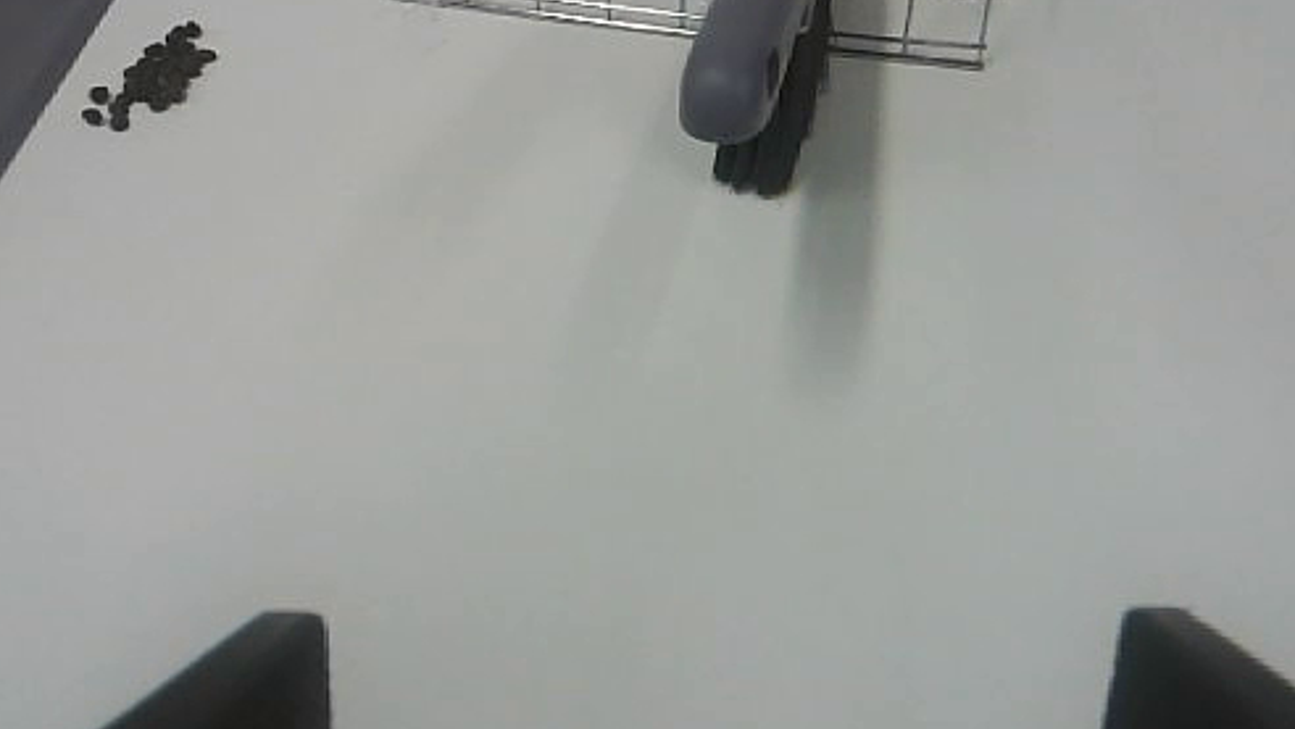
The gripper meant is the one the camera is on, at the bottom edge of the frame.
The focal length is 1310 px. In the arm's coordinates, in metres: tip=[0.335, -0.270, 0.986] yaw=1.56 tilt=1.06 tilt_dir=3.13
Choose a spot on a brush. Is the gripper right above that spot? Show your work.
Brush: at (772, 1)
Going straight down, the gripper lands: below the picture
Offset right in the picture ≈ 0.027 m
Offset up in the picture ≈ 0.322 m
Picture right, in the arm's axes = (cos(yaw), sin(yaw)) = (cos(1.56), sin(1.56)) = (0.011, 1.000)
Picture up, in the arm's axes = (-sin(yaw), cos(yaw)) = (-1.000, 0.011)
Move = offset right * picture right + offset up * picture up = 0.027 * (0.011, 1.000) + 0.322 * (-1.000, 0.011) = (-0.322, 0.031) m
Goal = tip + move = (0.335, -0.270) + (-0.322, 0.031) = (0.013, -0.239) m
Length of the move = sqrt((-0.322)^2 + 0.031^2) = 0.323 m
Lined up (within 0.02 m)? 0.323 >= 0.02, so no
